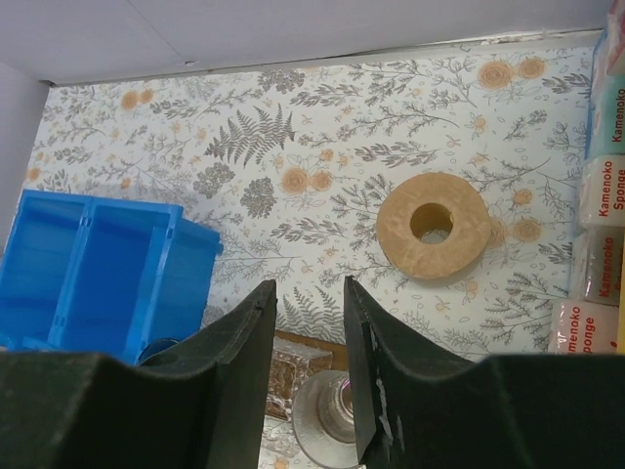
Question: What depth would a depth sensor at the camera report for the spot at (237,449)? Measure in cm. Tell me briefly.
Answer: The spot at (237,449) is at a depth of 7.7 centimeters.

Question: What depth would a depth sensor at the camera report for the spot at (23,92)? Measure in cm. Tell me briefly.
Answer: The spot at (23,92) is at a depth of 79.9 centimeters.

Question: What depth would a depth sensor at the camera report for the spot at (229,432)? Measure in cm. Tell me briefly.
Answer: The spot at (229,432) is at a depth of 6.9 centimeters.

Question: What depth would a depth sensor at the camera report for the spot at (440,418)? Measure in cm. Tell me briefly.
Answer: The spot at (440,418) is at a depth of 4.7 centimeters.

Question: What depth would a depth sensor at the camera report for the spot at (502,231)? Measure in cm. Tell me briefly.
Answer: The spot at (502,231) is at a depth of 44.0 centimeters.

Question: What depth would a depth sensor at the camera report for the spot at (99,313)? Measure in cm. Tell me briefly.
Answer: The spot at (99,313) is at a depth of 54.2 centimeters.

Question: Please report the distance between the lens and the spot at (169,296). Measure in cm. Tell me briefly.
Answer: In camera coordinates, the spot at (169,296) has a depth of 47.8 centimeters.

